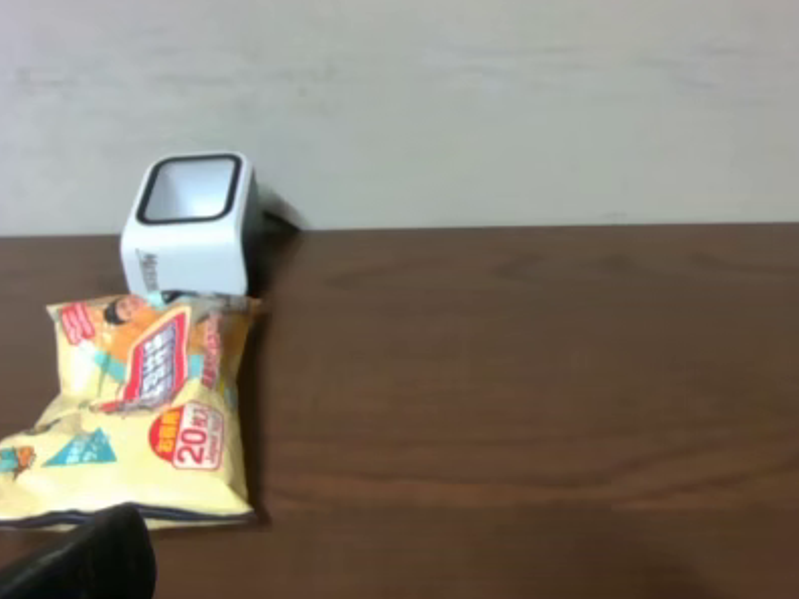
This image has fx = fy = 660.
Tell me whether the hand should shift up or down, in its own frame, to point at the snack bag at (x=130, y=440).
Shift down.

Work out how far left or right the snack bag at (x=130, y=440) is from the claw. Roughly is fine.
Something like 16 cm left.

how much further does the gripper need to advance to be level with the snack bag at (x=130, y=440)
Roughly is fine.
About 18 cm.

